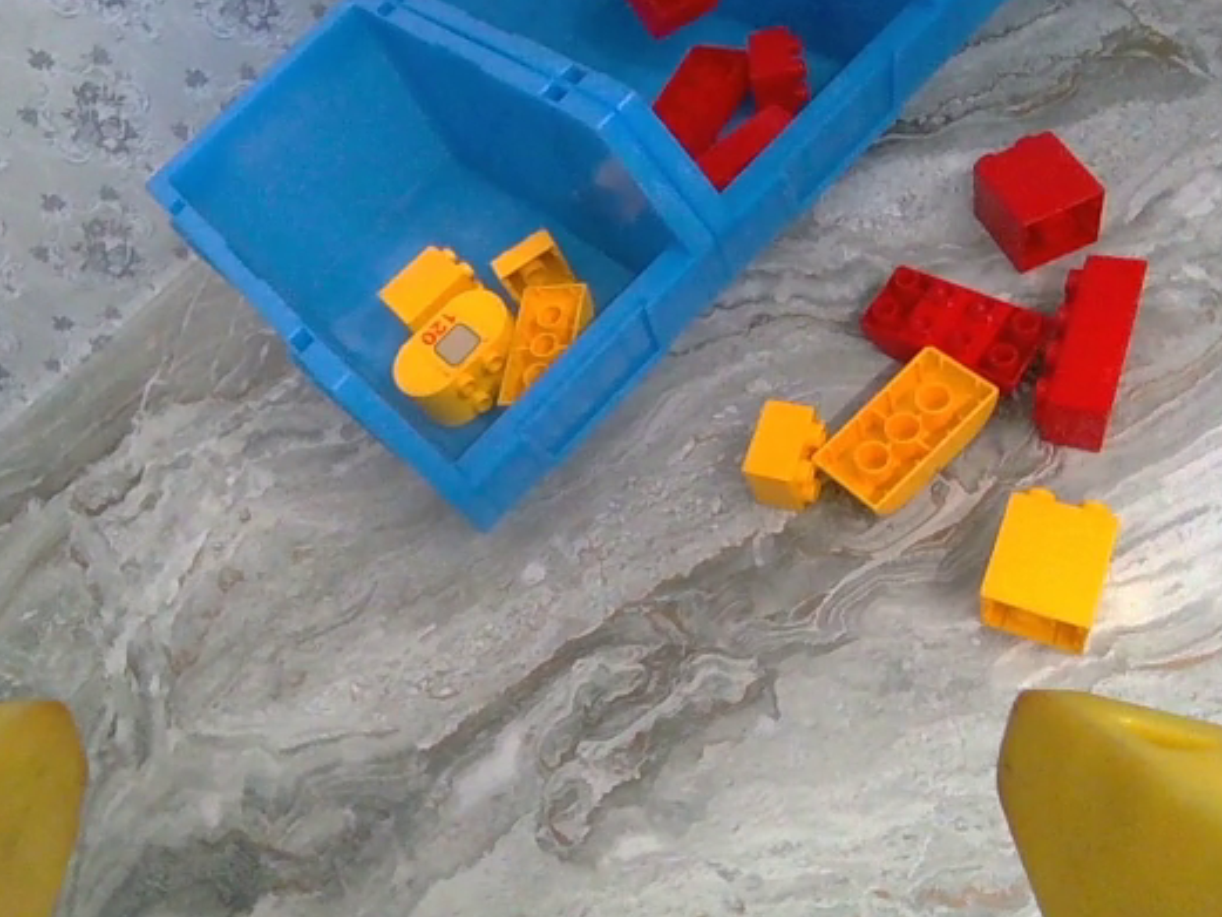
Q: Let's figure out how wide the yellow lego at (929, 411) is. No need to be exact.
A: 0.04 m.
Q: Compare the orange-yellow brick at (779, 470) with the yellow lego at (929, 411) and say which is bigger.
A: The yellow lego.
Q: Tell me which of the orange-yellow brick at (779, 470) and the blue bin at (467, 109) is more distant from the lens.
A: The blue bin.
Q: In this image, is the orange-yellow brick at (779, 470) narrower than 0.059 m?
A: Yes.
